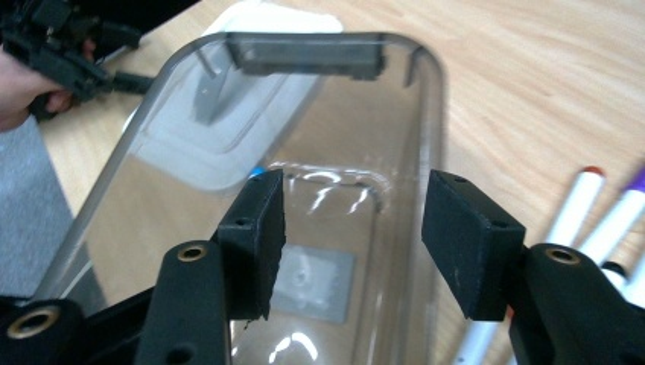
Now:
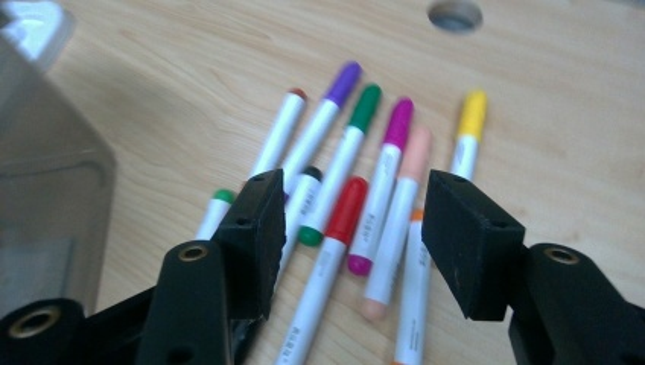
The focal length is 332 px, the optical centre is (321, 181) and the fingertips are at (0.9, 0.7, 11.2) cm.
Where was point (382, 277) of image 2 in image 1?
out of view
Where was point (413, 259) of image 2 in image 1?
out of view
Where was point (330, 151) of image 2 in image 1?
[629, 247]
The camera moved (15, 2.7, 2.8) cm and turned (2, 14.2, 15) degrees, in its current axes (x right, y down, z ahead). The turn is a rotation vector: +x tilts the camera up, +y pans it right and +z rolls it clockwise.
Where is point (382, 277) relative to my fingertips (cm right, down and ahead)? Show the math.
Match in image 1: out of view, so can't triangulate
Estimated depth ~ 19.2 cm
Right of the camera = (x - centre x) * depth / focal length = (382 - 321) * 19.2 / 332 = 3.5 cm
Down from the camera = (y - centre y) * depth / focal length = (277 - 181) * 19.2 / 332 = 5.6 cm
Offset = (right, down, depth) - fingertips = (3.5, 5.6, 19.2) - (0.9, 0.7, 11.2) = (2.6, 4.9, 8.0) cm
Between the fingers? no
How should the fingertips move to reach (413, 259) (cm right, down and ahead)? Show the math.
Match in image 1: out of view, so can't triangulate
Estimated depth ~ 19.6 cm
Right of the camera = (x - centre x) * depth / focal length = (413 - 321) * 19.6 / 332 = 5.4 cm
Down from the camera = (y - centre y) * depth / focal length = (259 - 181) * 19.6 / 332 = 4.6 cm
Offset = (right, down, depth) - fingertips = (5.4, 4.6, 19.6) - (0.9, 0.7, 11.2) = (4.5, 3.9, 8.4) cm
Between the fingers? no
